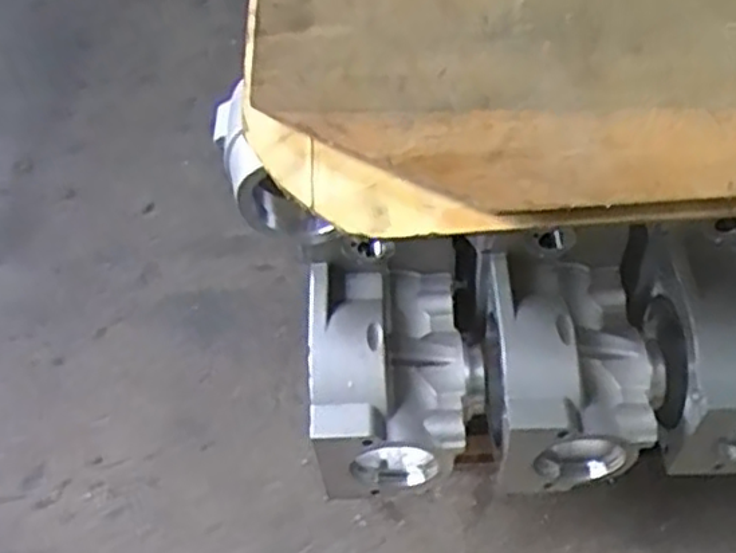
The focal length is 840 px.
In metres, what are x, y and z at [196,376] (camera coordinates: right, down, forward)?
(-0.212, 0.124, 1.045)

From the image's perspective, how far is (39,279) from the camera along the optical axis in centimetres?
115.6

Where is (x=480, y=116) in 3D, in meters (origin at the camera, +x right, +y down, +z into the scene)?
(0.079, -0.112, 0.585)

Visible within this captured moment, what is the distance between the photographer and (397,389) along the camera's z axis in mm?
704

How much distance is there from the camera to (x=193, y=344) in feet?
3.541

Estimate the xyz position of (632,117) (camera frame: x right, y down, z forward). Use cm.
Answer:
(18.4, -11.1, 58.1)

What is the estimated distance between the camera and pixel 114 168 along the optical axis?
119.2cm

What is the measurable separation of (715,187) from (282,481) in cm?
61.9

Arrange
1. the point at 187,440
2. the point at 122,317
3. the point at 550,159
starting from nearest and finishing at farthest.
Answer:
the point at 550,159 < the point at 187,440 < the point at 122,317

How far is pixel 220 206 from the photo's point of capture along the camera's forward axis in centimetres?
116.0

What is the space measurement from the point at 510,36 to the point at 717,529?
603 mm

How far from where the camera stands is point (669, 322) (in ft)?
2.618

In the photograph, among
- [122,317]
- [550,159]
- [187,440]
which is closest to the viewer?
[550,159]

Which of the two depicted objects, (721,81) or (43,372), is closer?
(721,81)

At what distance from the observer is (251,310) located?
1101 millimetres

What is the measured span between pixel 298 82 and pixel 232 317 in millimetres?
539

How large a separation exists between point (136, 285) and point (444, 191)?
695 millimetres

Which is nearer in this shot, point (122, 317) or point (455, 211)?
point (455, 211)

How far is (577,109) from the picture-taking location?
588 mm

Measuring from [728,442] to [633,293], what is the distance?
0.512 feet

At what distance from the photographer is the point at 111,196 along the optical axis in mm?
1194

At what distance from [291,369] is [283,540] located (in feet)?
0.639

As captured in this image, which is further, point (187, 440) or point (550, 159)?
point (187, 440)
